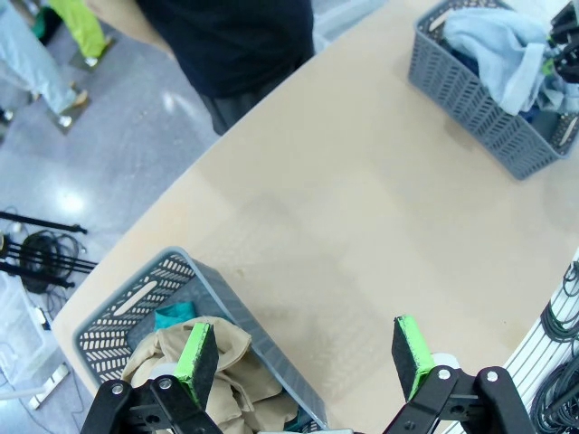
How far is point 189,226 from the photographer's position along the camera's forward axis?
0.505 meters

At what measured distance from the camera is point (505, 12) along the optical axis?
1.111 feet

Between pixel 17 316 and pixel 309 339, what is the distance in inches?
77.67

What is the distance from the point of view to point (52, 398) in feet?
4.354

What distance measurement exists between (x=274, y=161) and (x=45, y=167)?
189.5 cm

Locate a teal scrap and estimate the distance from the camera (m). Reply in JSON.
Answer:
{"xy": [170, 315], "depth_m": 0.458}

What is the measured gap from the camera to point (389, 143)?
0.496 m

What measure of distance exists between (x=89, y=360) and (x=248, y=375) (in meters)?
0.223

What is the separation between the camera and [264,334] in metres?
0.430

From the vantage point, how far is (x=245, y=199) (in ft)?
1.654

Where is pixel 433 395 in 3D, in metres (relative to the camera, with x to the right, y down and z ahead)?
(0.041, 0.051, 0.078)

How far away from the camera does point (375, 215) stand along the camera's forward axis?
0.475 m

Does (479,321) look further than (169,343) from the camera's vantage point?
Yes

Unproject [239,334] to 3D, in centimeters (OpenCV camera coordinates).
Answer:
(-5.1, 11.9, 32.0)

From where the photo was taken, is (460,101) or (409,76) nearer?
(460,101)

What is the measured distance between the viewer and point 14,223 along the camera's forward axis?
1.603 meters

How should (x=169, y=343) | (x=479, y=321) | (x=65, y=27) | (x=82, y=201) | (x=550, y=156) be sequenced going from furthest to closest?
(x=65, y=27), (x=82, y=201), (x=479, y=321), (x=550, y=156), (x=169, y=343)

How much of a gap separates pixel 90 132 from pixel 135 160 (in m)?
0.431
